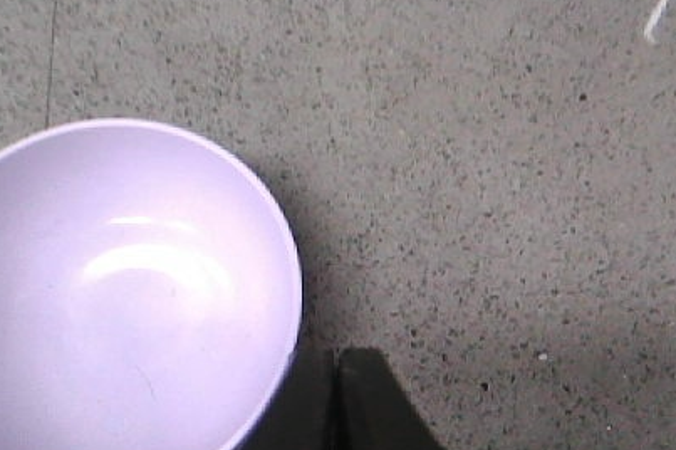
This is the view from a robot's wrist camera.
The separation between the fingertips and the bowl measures 218 mm.
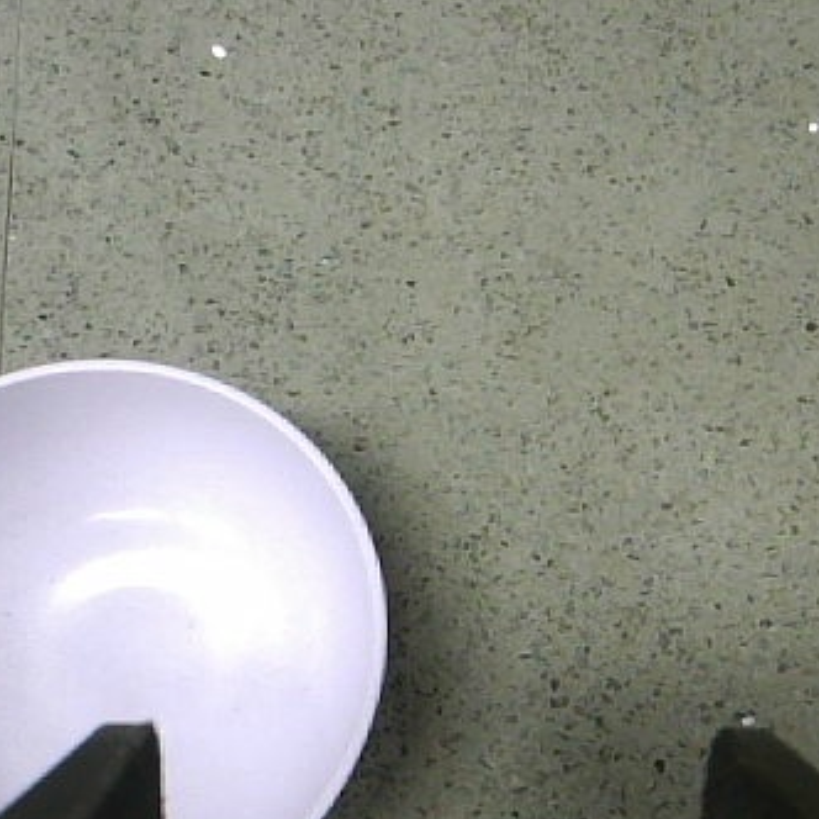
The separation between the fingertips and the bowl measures 213 mm.
